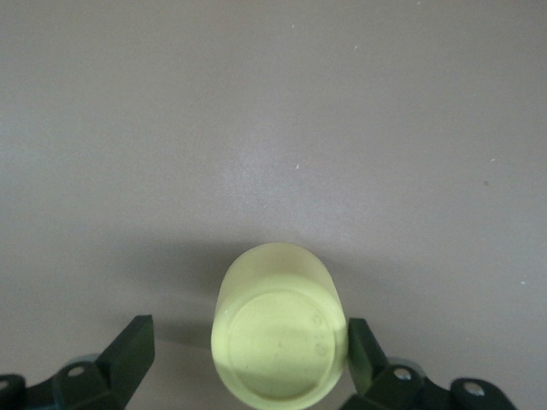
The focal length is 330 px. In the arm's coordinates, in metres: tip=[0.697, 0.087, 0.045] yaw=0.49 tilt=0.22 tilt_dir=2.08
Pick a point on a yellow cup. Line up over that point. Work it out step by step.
Yellow cup: pixel (279, 332)
Spot straight below the gripper: (253, 326)
Error right in the picture ≈ 0.012 m
Error up in the picture ≈ 0.006 m
Picture right, in the arm's axes = (cos(yaw), sin(yaw)) = (cos(0.49), sin(0.49)) = (0.882, 0.471)
Picture up, in the arm's axes = (-sin(yaw), cos(yaw)) = (-0.471, 0.882)
Move = error right · picture right + error up · picture up = 0.012 · (0.882, 0.471) + 0.006 · (-0.471, 0.882) = (0.008, 0.011) m
Goal = tip + move = (0.697, 0.087) + (0.008, 0.011) = (0.705, 0.098) m
Length of the move = √(0.008² + 0.011²) = 0.014 m
Lined up before moving (within 0.02 m)? 0.014 < 0.02, so yes
